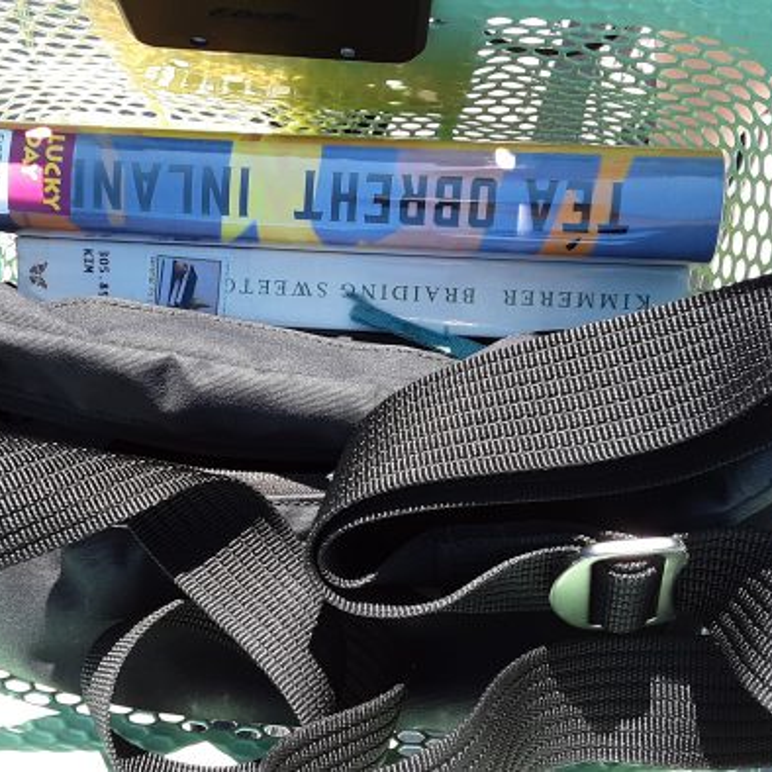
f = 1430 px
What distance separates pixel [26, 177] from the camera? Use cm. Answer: approximately 42.3 cm
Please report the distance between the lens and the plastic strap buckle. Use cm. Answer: approximately 34.6 cm
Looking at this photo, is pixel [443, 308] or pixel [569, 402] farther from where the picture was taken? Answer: pixel [443, 308]
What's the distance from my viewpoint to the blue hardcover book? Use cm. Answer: approximately 41.9 cm
